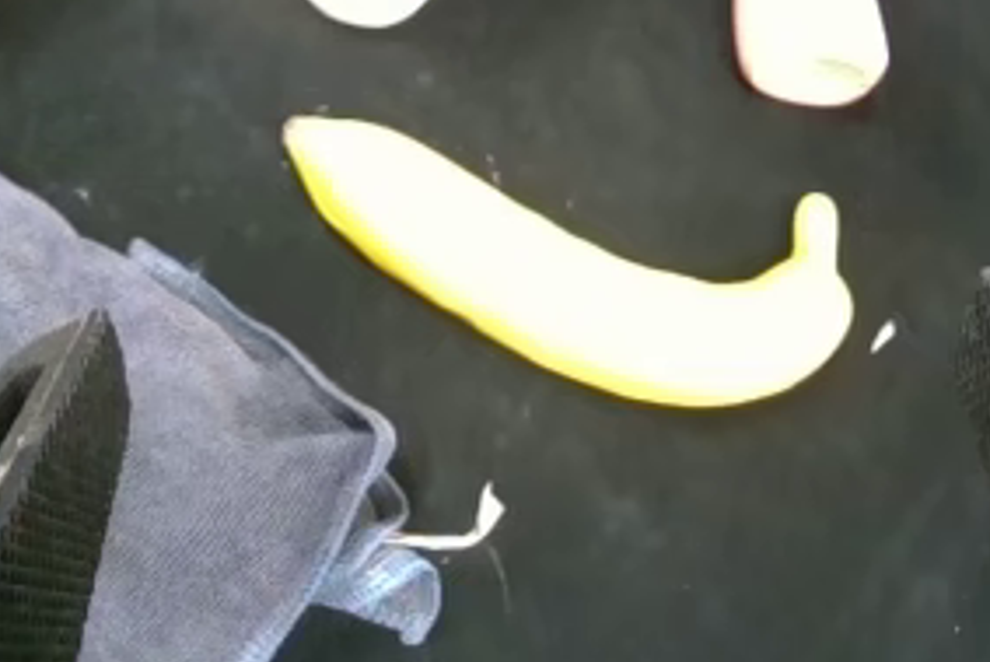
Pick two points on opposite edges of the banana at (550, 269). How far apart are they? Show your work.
True size ≈ 15.6 cm
Endpoints: (345, 237), (846, 316)
Apparent size = √((846 − 345)² + (316 − 237)²) = 507 px
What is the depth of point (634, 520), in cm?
32.4
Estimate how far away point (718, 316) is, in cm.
32.4
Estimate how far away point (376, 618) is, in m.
0.27
